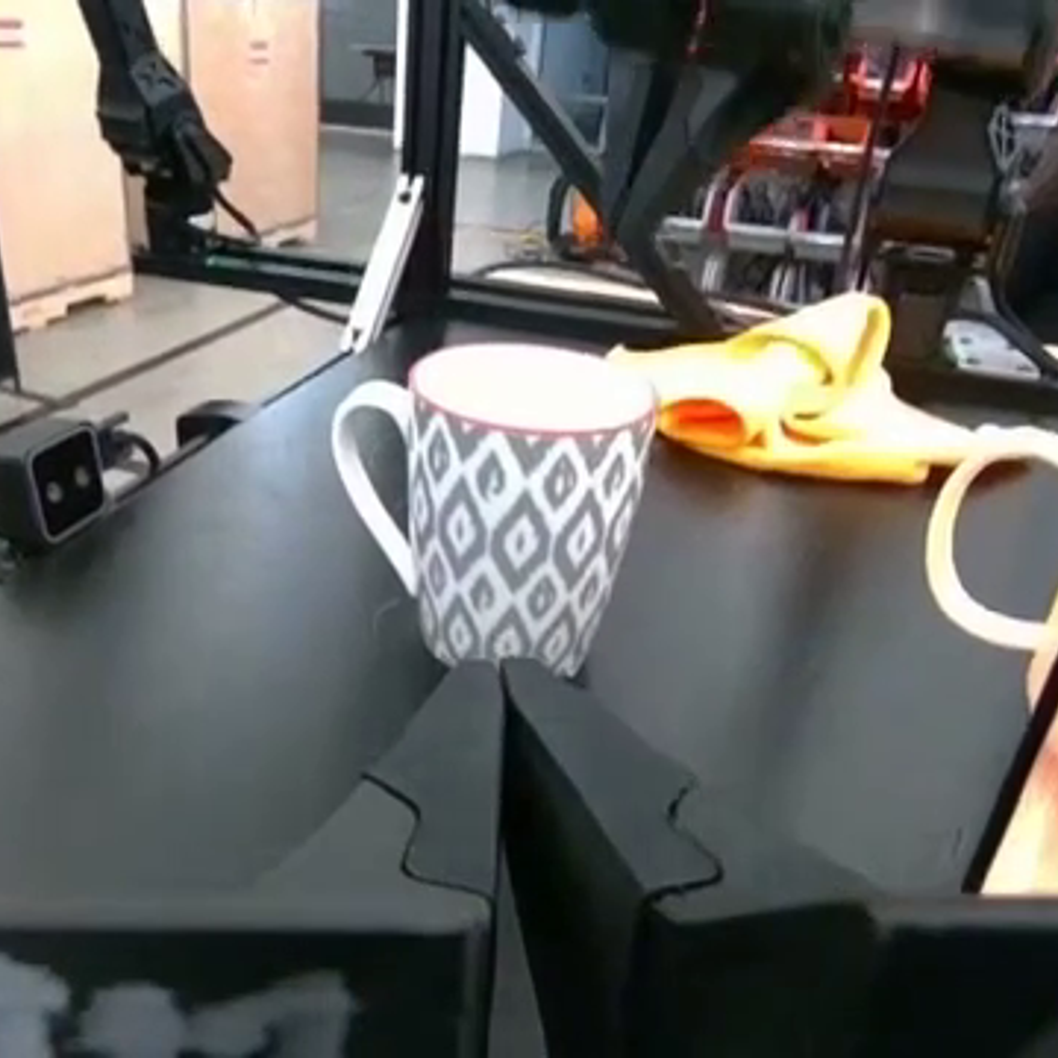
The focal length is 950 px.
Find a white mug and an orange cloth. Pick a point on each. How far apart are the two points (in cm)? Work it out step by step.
White mug: at (524, 415), depth ≈ 29.9 cm
Orange cloth: at (780, 401), depth ≈ 54.7 cm
Difference across the image ≈ 18.6 cm
Depth difference = 54.7 - 29.9 = 24.8 cm
Total distance = √(difference across the image² + depth difference²) = √(18.6² + 24.8²) = 31.0 cm
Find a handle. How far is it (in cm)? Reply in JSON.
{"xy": [1021, 442], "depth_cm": 25.0}
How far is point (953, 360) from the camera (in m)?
0.648
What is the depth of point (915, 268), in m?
0.636
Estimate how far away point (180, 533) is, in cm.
44.0
